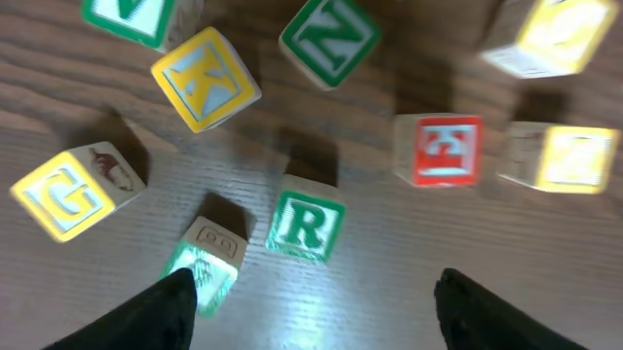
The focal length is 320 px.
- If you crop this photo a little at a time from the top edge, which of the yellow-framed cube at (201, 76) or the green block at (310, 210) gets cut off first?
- The yellow-framed cube.
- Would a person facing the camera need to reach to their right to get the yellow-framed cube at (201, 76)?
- Yes.
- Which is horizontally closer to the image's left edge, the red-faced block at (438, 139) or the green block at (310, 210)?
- The green block.
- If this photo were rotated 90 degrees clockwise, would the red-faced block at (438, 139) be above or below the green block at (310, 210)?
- Below.
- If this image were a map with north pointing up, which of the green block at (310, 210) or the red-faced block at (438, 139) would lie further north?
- The red-faced block.
